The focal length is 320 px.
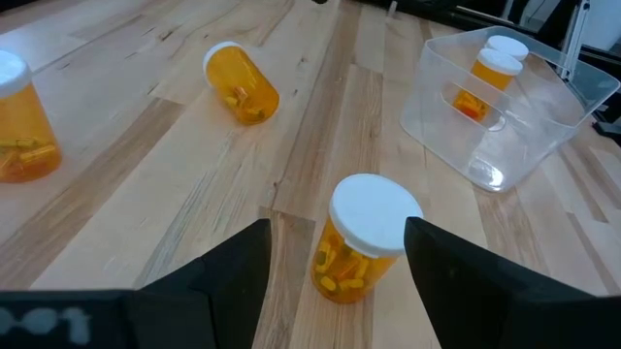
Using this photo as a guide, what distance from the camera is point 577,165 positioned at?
0.35 metres

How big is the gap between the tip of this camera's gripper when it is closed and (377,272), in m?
0.06

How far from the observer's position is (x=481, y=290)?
64mm

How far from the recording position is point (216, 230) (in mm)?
204

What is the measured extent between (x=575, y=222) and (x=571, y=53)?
0.43 meters

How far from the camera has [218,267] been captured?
71mm

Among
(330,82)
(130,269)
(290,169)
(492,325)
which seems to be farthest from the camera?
(330,82)

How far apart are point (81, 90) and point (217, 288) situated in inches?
11.33

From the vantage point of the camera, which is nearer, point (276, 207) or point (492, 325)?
point (492, 325)

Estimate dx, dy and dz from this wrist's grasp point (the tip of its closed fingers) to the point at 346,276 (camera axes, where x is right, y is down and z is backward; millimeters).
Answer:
(8, 33, -56)

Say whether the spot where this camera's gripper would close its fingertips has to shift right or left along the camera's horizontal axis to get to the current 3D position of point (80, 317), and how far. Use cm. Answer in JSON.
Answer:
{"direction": "left", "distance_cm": 3.6}

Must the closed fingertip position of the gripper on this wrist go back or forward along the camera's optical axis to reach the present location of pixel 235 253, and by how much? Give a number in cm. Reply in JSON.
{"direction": "back", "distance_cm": 3.2}

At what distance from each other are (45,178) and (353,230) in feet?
0.67

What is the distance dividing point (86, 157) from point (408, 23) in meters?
0.56

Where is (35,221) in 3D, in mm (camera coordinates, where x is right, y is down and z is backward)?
(-163, 26, -182)

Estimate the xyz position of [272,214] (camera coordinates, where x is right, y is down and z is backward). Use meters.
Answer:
(-0.029, 0.026, -0.222)

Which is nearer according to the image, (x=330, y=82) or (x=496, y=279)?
(x=496, y=279)

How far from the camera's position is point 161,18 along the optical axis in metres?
0.39

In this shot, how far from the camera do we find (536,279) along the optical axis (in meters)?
0.06

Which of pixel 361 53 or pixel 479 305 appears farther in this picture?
pixel 361 53

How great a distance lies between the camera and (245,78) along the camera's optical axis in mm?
271

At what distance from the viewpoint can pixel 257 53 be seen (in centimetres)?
37.6

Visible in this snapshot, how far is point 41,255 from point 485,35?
445 millimetres

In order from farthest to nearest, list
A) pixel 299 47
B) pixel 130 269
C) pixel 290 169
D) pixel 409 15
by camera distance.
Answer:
pixel 409 15
pixel 299 47
pixel 290 169
pixel 130 269

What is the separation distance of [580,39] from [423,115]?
487mm

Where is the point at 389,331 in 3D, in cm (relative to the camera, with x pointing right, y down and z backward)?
(4.5, 9.0, -18.3)

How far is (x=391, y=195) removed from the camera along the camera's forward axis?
0.16 meters
